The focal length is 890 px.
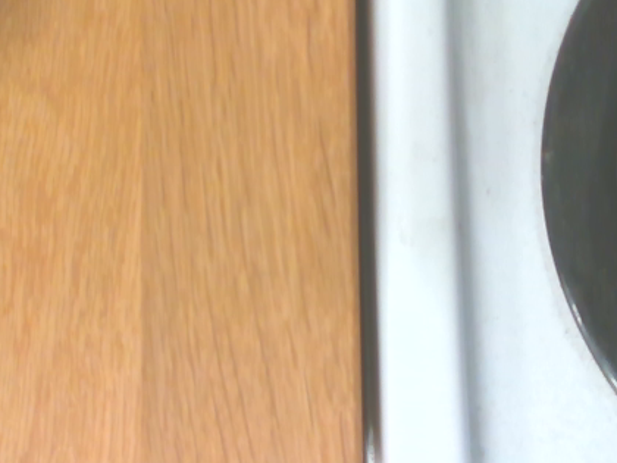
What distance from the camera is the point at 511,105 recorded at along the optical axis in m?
0.218

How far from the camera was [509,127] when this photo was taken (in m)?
0.218

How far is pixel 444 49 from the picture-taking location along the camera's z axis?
0.713 feet

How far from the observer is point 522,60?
219mm

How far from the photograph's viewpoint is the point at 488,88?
21.8 centimetres

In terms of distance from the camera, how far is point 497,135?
0.714 ft

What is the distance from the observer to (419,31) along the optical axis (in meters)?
0.216

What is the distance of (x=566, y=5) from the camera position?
22.0 centimetres

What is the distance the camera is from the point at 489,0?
0.219 meters
